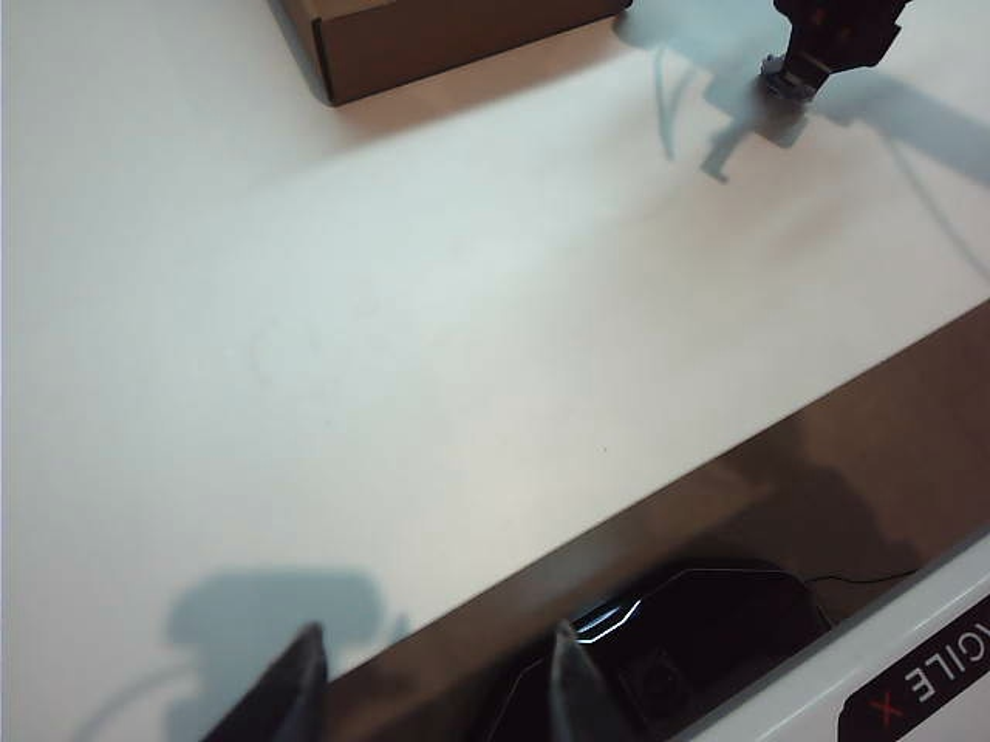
### Give the lateral move that would center the gripper on the box at (368, 47).
2.7 inches left

### What's the forward offset of the box at (368, 47) from the fingertips along the tool axis?
13.8 inches

### Per the end effector's camera, does it need to go up or down to point at the box at (368, 47)?
up

